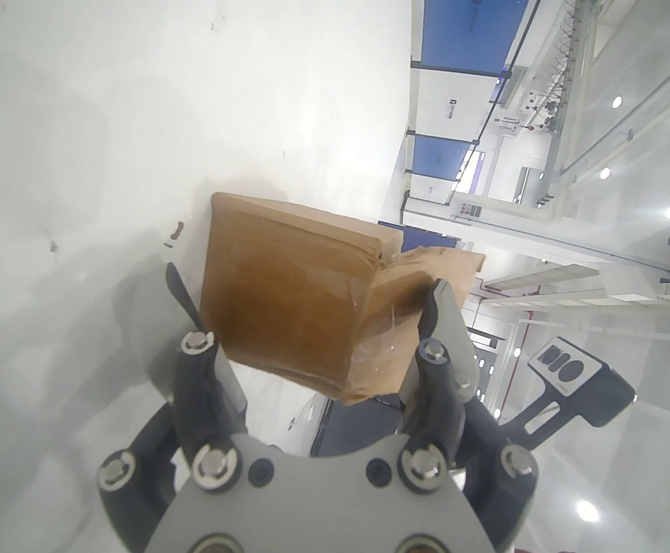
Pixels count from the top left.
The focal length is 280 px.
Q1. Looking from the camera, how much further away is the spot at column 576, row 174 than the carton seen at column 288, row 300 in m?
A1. 5.10

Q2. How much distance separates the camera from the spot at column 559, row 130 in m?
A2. 5.24

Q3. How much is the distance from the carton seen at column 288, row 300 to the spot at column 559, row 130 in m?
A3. 7.28

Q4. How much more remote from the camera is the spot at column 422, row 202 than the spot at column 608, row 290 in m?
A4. 1.75

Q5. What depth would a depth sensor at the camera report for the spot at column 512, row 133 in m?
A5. 5.93

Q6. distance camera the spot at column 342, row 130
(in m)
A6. 0.26

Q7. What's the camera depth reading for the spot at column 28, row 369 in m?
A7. 0.07

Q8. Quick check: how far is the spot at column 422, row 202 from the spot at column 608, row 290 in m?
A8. 3.98

